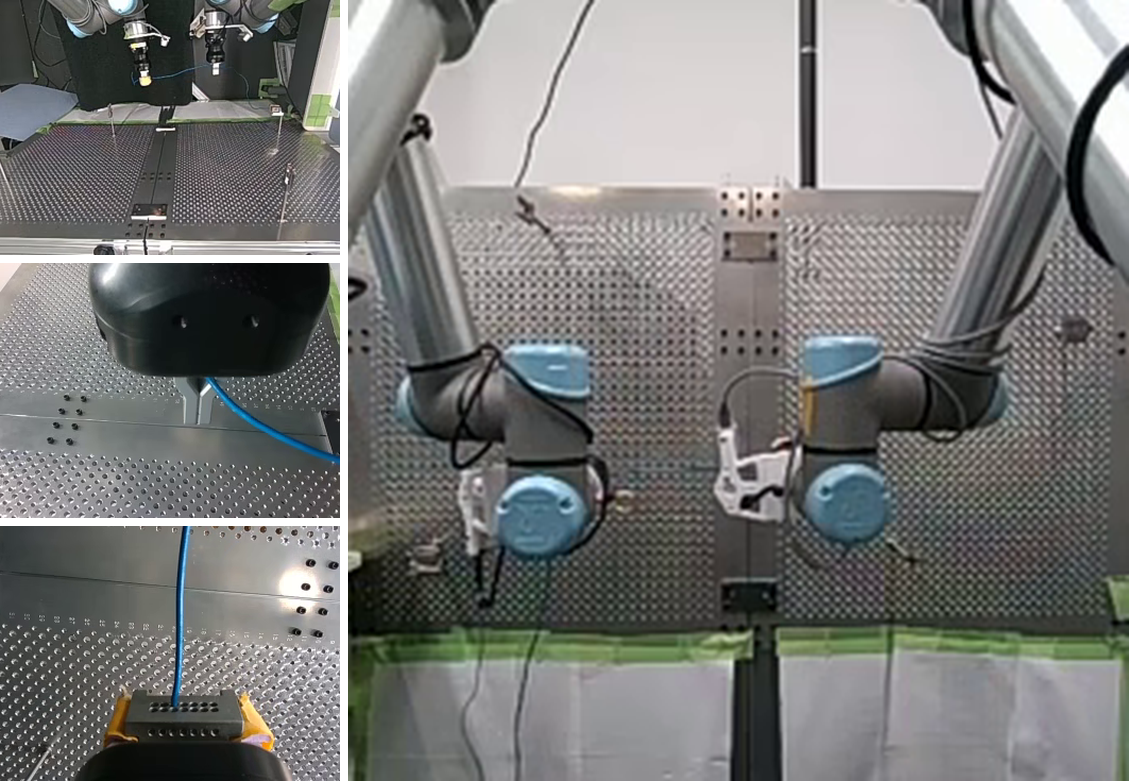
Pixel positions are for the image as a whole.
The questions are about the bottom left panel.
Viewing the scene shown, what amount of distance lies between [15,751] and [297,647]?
44.8 cm

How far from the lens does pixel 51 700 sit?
0.472m

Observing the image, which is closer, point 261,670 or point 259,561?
point 259,561

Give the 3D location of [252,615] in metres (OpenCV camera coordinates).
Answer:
(0.112, -0.051, 0.433)

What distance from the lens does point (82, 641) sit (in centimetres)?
44.7

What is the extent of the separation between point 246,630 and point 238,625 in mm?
13

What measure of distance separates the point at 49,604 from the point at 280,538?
311 millimetres

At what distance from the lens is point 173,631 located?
441 millimetres

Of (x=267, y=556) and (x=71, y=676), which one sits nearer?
(x=267, y=556)

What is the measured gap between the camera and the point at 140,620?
438 mm

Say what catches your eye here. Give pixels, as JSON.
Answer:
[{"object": "dark connector", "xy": [184, 714]}]

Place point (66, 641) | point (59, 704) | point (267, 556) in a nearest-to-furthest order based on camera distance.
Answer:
1. point (267, 556)
2. point (66, 641)
3. point (59, 704)

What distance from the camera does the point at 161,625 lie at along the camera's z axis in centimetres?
43.9

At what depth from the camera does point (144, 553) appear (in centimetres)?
41.3

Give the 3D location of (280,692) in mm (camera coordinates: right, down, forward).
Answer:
(161, 57, 464)

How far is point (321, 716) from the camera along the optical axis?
47.6 cm

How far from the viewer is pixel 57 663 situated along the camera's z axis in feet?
1.498

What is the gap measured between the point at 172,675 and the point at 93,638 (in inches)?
4.75
